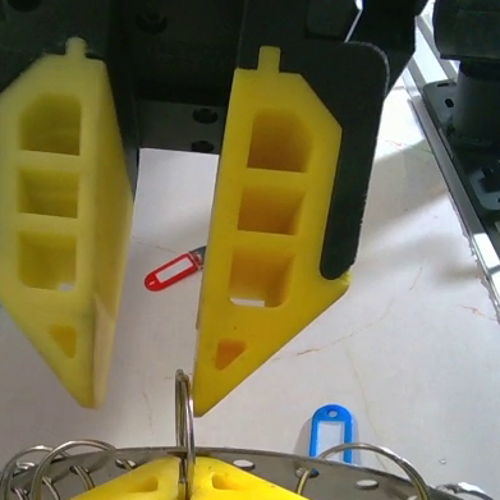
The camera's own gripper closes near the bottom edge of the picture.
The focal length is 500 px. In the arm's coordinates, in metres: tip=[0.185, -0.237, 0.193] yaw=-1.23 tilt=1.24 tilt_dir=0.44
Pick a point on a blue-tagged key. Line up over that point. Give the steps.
Blue-tagged key: pixel (333, 416)
Where the gripper would land: below the picture
Error right in the picture ≈ 0.036 m
Error up in the picture ≈ 0.114 m
Picture right, in the arm's axes = (cos(yaw), sin(yaw)) = (cos(-1.23), sin(-1.23)) = (0.334, -0.942)
Picture up, in the arm's axes = (-sin(yaw), cos(yaw)) = (0.942, 0.334)
Move = error right · picture right + error up · picture up = 0.036 · (0.334, -0.942) + 0.114 · (0.942, 0.334) = (0.119, 0.004) m
Target = tip + move = (0.185, -0.237) + (0.119, 0.004) = (0.304, -0.233) m
Distance to move = √(0.119² + 0.004²) = 0.119 m
Lined up to begin with (within 0.02 m)? 0.119 ≥ 0.02, so no
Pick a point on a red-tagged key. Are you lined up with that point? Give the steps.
Red-tagged key: pixel (187, 262)
Where the gripper would land: below the picture
Error right in the picture ≈ -0.047 m
Error up in the picture ≈ 0.267 m
Picture right, in the arm's axes = (cos(yaw), sin(yaw)) = (cos(-1.23), sin(-1.23)) = (0.334, -0.942)
Picture up, in the arm's axes = (-sin(yaw), cos(yaw)) = (0.942, 0.334)
Move = error right · picture right + error up · picture up = -0.047 · (0.334, -0.942) + 0.267 · (0.942, 0.334) = (0.236, 0.133) m
Target = tip + move = (0.185, -0.237) + (0.236, 0.133) = (0.421, -0.104) m
Distance to move = √(0.236² + 0.133²) = 0.271 m
Lined up (within 0.02 m)? 0.271 ≥ 0.02, so no
